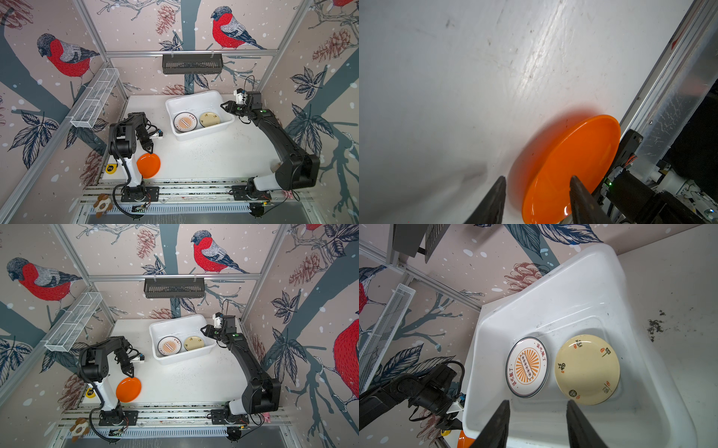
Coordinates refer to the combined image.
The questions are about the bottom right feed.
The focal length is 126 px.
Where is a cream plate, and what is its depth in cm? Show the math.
Pixel: (587, 369)
Edge pixels: (554, 369), (620, 369)
Apparent size = 620 - 554 = 66 px
True size ≈ 15.2 cm
Distance from the camera = focal length × true size / apparent size = 126 × 15.2 / 66 = 29.0 cm
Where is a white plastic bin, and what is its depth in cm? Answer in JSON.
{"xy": [553, 301], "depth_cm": 34.8}
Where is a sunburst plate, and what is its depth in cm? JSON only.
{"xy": [526, 367], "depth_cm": 41.6}
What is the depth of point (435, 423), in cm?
66.7
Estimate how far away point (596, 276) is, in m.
0.277
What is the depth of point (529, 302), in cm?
35.0
